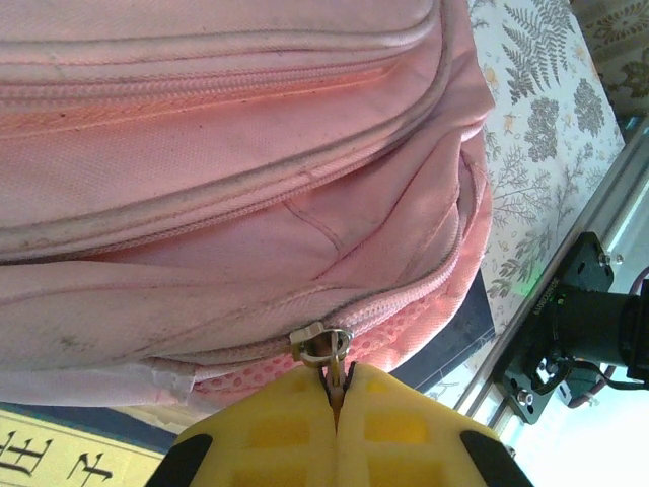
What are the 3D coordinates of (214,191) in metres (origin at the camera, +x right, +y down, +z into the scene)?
(-0.031, -0.015, 0.108)

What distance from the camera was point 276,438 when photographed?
7.0 cm

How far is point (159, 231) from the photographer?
0.349 feet

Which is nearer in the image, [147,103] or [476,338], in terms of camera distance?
[147,103]

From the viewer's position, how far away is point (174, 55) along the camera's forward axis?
99 millimetres

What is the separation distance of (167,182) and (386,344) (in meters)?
0.077

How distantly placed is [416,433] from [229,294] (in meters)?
0.055

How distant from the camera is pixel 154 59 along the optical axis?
3.82 inches

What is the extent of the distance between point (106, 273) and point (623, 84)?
61.2 cm

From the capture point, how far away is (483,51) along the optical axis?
1.107 ft

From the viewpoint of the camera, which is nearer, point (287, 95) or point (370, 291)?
point (370, 291)

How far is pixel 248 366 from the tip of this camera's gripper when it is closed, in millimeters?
23

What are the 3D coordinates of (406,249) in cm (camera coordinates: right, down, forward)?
(2.2, 0.1, 11.4)

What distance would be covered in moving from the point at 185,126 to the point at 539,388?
1.233ft

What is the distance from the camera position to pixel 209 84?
108mm

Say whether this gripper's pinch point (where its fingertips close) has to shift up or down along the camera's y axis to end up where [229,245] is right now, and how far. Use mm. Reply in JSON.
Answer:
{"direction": "up", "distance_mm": 34}

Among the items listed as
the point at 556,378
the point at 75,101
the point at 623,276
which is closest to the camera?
the point at 75,101

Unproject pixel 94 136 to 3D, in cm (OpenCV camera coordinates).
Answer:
(-5.9, -2.7, 9.9)

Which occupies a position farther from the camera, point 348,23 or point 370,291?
point 348,23

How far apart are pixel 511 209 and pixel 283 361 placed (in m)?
0.312

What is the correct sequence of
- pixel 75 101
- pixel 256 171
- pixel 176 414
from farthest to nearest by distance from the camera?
pixel 176 414
pixel 256 171
pixel 75 101

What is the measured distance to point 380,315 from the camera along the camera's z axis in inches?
4.00

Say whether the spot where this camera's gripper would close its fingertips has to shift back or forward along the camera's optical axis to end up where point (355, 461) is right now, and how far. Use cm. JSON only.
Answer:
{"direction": "back", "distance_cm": 3.7}

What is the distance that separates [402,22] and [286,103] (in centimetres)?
5.6

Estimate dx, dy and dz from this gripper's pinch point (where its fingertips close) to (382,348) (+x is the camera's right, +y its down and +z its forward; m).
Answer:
(0.015, -0.003, 0.024)

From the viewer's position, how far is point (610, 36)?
465mm

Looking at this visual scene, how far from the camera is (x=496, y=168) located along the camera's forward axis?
344 millimetres
